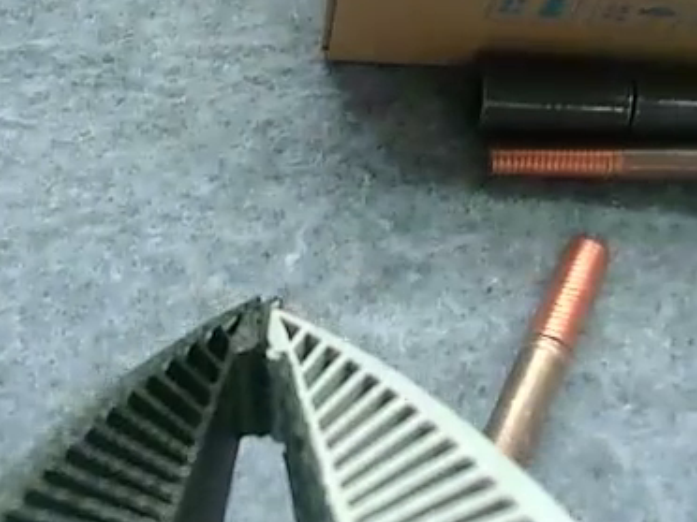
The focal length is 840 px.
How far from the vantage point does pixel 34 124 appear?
0.627 ft

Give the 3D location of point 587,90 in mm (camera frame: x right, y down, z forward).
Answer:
(53, -38, 187)

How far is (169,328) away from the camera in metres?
0.18

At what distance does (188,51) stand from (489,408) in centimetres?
10.8

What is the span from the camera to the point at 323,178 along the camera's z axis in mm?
192

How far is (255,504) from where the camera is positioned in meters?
0.17

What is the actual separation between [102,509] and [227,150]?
0.378ft

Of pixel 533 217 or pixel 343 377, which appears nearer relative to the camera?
pixel 343 377

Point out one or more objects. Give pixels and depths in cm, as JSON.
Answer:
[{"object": "loose bolt", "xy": [549, 332], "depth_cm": 17.5}]

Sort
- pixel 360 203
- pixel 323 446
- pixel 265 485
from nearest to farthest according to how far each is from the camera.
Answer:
pixel 323 446 → pixel 265 485 → pixel 360 203

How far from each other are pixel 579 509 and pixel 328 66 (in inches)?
4.41

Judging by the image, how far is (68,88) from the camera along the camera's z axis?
19.5 cm

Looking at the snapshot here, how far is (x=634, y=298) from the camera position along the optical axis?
187 mm

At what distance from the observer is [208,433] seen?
0.10 m

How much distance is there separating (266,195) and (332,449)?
98mm

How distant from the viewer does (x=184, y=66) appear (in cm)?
20.0

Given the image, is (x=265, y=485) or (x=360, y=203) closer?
(x=265, y=485)

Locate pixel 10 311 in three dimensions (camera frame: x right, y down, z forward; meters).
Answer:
(-0.071, 0.011, 0.176)
